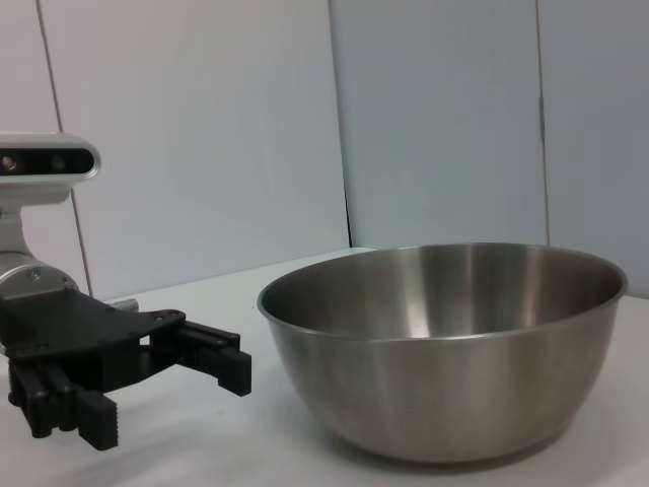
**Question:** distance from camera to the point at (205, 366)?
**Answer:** 33.9 centimeters.

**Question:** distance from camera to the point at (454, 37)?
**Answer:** 73.7 centimeters.

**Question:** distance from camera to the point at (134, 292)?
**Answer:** 83.9 centimeters.

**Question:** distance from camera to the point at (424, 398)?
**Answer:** 29.7 centimeters.

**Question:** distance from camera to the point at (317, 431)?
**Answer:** 39.8 centimeters.

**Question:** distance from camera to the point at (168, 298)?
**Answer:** 80.0 centimeters.

